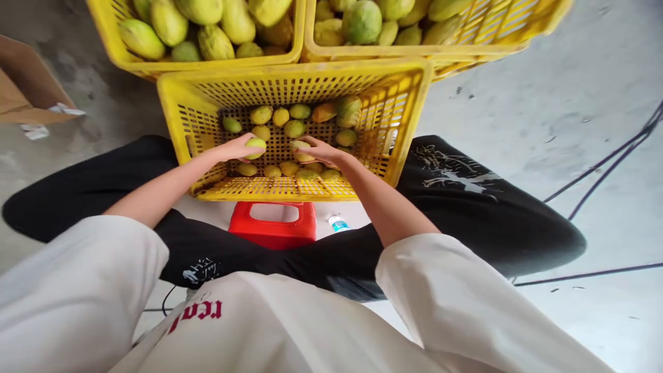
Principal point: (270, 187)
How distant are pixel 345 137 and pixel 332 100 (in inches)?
5.50

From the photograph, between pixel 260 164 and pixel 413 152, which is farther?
pixel 260 164

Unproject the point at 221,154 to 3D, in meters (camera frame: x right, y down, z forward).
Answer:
(-0.096, -0.084, 0.313)

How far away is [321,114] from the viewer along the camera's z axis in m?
0.47

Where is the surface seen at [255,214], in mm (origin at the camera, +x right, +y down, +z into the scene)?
(-71, 165, 716)

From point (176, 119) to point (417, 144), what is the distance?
57.0 centimetres

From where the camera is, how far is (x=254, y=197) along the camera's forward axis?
41.2cm

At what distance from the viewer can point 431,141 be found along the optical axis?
1.235 ft

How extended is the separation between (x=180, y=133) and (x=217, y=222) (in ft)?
1.76

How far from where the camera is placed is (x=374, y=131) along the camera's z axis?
419 mm

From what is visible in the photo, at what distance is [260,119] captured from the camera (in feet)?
1.61

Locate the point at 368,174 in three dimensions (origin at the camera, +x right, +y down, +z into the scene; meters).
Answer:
(0.164, -0.027, 0.271)

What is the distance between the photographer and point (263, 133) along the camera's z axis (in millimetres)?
505

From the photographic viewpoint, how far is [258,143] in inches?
15.27

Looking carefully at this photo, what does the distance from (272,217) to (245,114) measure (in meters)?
0.53

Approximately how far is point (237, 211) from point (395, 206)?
42.2 cm

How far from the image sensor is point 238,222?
463mm

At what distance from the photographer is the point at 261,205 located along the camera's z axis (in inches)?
27.78

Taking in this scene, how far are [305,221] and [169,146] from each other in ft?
1.46
